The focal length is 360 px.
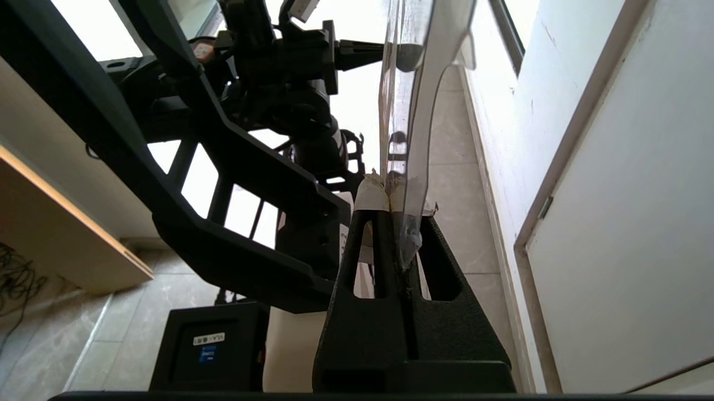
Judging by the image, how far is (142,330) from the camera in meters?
1.446

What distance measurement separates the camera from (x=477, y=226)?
1.574 metres

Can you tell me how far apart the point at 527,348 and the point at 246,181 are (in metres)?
1.187

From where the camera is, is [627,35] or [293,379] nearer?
[293,379]

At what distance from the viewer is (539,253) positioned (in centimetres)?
113.1

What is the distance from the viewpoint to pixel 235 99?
1.633ft

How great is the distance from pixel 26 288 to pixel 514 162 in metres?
2.197

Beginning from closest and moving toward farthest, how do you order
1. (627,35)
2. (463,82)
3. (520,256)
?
(627,35) < (520,256) < (463,82)

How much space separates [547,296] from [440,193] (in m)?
0.728

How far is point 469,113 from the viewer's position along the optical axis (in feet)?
6.425

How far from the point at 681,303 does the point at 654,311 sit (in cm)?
6.9

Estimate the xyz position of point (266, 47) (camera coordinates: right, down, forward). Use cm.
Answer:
(-11.6, -19.5, 45.9)

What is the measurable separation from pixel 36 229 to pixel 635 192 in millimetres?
1754

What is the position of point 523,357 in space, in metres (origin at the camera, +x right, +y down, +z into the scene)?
(0.537, 0.511, 1.178)

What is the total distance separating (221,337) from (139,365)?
47.06 inches

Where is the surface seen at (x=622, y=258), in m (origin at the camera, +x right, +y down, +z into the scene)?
(0.512, 0.112, 0.700)

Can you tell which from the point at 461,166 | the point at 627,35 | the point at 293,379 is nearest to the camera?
the point at 293,379

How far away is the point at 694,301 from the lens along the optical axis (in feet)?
1.746

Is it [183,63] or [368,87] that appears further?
[368,87]

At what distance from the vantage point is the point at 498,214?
1454 mm

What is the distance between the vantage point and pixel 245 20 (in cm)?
43.1

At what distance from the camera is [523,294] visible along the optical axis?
1.192m

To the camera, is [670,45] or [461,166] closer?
[670,45]
